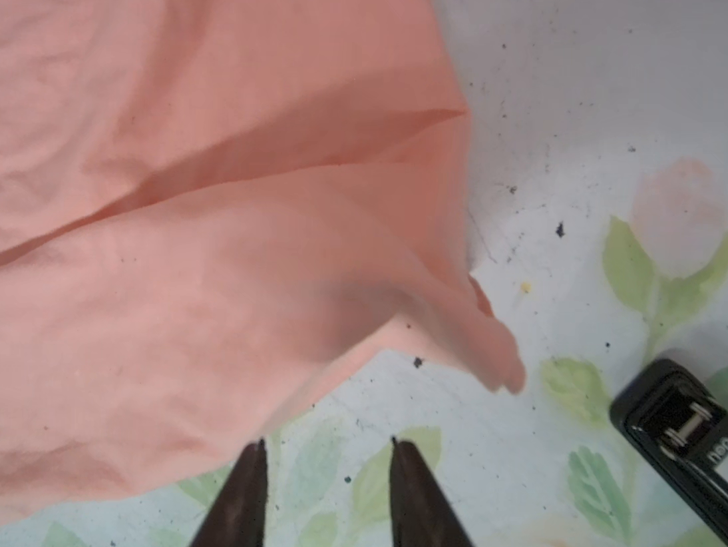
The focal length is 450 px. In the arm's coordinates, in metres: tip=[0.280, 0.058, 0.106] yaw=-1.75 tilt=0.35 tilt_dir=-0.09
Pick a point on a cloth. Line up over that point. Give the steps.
Cloth: pixel (85, 118)
Going straight down, the gripper lands at: (332, 308)
Error right in the image ≈ -0.098 m
Error up in the image ≈ 0.074 m
Image right, in the arm's axes = (cos(yaw), sin(yaw)) = (cos(-1.75), sin(-1.75)) = (-0.178, -0.984)
Image up, in the arm's axes = (-sin(yaw), cos(yaw)) = (0.984, -0.178)
Move = error right × image right + error up × image up = -0.098 × (-0.178, -0.984) + 0.074 × (0.984, -0.178) = (0.090, 0.083) m
Goal = tip + move = (0.280, 0.058) + (0.090, 0.083) = (0.370, 0.141) m
Length of the move = √(0.090² + 0.083²) = 0.122 m
Lined up to begin with (within 0.02 m)? 0.122 ≥ 0.02, so no
